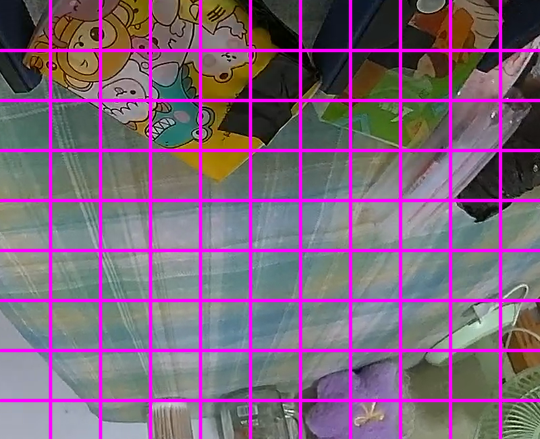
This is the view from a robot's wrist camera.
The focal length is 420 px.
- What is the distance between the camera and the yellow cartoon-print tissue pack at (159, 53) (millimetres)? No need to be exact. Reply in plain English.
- Close to 93 millimetres.
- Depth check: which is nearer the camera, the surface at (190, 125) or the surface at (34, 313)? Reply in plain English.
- That would be the surface at (190, 125).
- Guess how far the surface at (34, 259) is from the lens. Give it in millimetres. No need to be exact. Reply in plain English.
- The camera is 200 millimetres from the surface at (34, 259).
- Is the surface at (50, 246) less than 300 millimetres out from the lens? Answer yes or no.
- yes
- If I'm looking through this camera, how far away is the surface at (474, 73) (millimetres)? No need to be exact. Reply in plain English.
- Around 165 millimetres.
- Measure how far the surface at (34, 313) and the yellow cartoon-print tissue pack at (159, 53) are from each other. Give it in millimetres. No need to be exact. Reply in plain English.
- They're about 229 millimetres apart.
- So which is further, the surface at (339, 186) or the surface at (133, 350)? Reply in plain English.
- The surface at (133, 350) is deeper.
